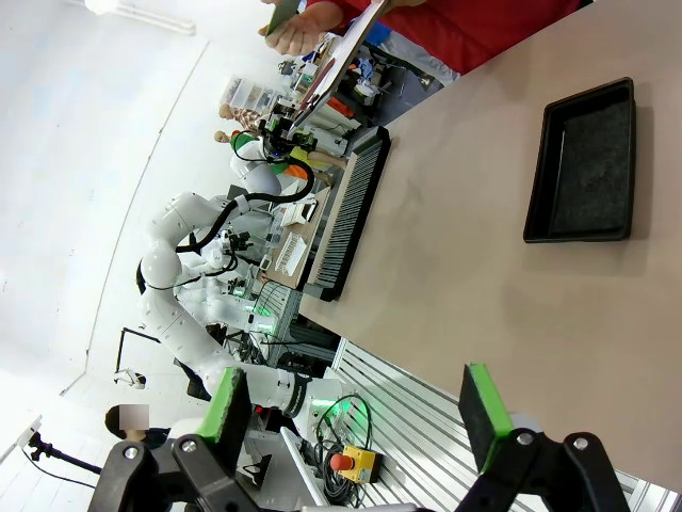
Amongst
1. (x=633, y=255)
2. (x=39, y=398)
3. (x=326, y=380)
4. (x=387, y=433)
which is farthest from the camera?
(x=39, y=398)

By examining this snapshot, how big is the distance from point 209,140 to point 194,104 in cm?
58.3

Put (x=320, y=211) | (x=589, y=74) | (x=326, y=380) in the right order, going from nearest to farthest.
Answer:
(x=589, y=74)
(x=326, y=380)
(x=320, y=211)

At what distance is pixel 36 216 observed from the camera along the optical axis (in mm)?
4092

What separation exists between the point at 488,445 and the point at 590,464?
35mm

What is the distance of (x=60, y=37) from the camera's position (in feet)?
12.225

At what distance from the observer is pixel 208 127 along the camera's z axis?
16.334 ft

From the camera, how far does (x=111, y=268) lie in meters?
4.701

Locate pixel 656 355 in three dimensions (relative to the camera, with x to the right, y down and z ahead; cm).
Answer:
(25.8, 7.5, 23.4)

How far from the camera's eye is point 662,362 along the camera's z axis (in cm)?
22.7

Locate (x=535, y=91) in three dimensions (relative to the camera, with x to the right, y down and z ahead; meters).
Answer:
(0.290, -0.261, 0.488)

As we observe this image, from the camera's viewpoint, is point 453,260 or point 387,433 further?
point 387,433

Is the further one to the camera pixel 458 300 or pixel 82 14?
pixel 82 14

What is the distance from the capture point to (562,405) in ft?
1.012

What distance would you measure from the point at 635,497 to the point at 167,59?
597.7 cm

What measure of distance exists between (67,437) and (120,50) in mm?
4950

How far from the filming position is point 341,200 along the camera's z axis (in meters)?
1.202

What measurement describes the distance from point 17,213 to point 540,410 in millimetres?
6019

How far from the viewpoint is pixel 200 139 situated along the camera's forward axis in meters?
4.962

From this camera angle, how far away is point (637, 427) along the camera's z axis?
0.226m

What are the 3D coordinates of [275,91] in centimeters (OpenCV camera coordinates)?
(-98.0, -252.1, 516.0)

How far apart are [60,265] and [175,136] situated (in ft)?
8.058
